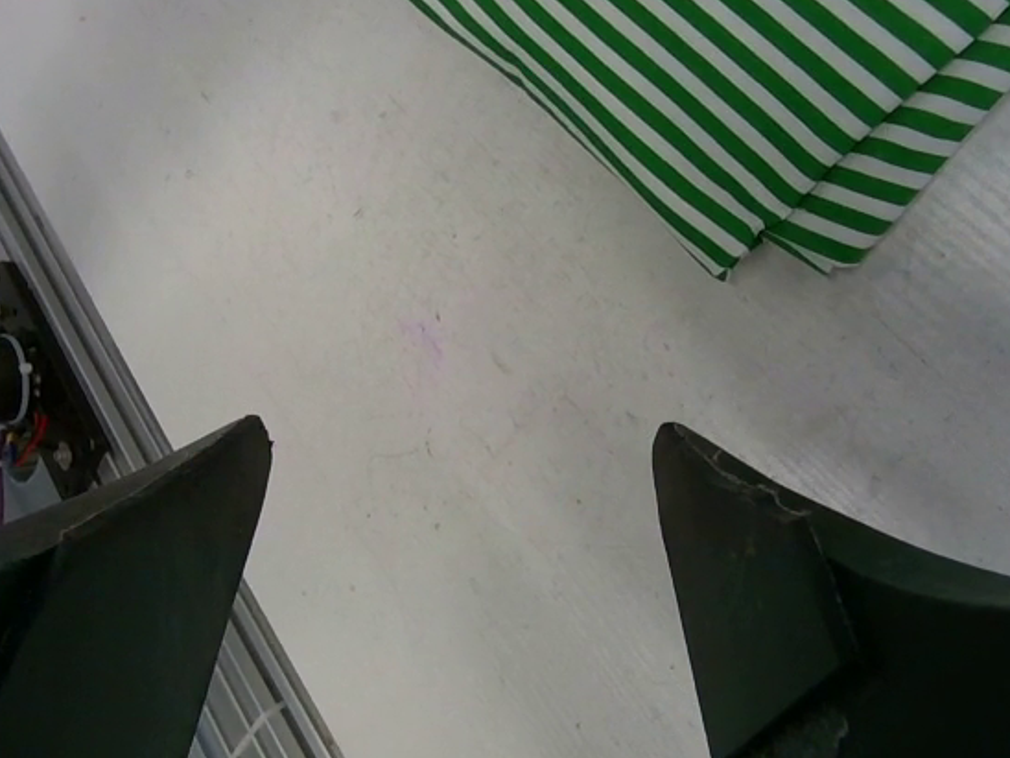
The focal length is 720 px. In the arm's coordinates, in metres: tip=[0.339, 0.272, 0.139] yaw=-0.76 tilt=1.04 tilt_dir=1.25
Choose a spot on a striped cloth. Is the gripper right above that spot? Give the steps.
Striped cloth: at (776, 71)
Where the gripper would land: (676, 413)
Gap right in the picture ≈ 0.035 m
Gap up in the picture ≈ 0.107 m
Picture right, in the arm's axes = (cos(yaw), sin(yaw)) = (cos(-0.76), sin(-0.76)) = (0.725, -0.689)
Picture up, in the arm's axes = (-sin(yaw), cos(yaw)) = (0.689, 0.725)
Move = gap right × picture right + gap up × picture up = 0.035 × (0.725, -0.689) + 0.107 × (0.689, 0.725) = (0.099, 0.053) m
New position = tip + move = (0.339, 0.272) + (0.099, 0.053) = (0.438, 0.325) m
Length of the move = √(0.099² + 0.053²) = 0.112 m
Lined up (within 0.02 m)? 0.112 ≥ 0.02, so no
